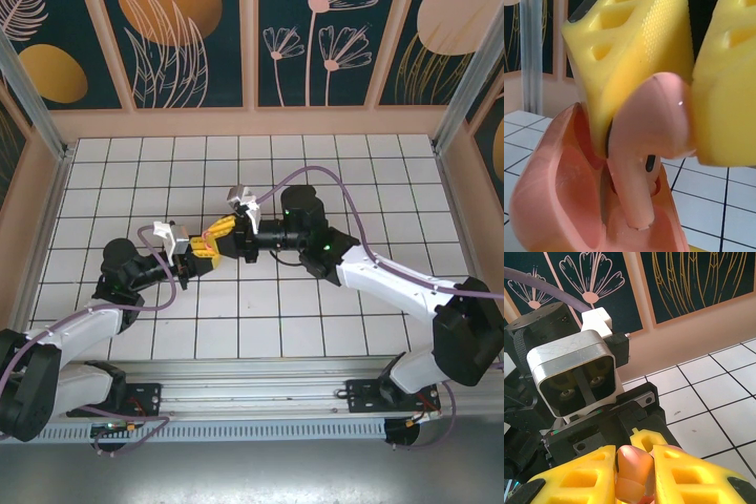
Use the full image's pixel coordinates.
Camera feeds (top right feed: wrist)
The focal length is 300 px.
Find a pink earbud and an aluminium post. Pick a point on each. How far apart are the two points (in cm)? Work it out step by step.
Pink earbud: pixel (649, 131), depth ~ 4.9 cm
Aluminium post: pixel (531, 36), depth ~ 81.1 cm
Gap in the image plane ~ 41.1 cm
Depth gap = 81.1 - 4.9 = 76.2 cm
Distance = sqrt(gap in the image plane**2 + depth gap**2) = sqrt(41.1**2 + 76.2**2) = 86.6 cm
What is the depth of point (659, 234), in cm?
7.3
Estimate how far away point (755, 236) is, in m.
0.47
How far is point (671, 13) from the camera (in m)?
0.08
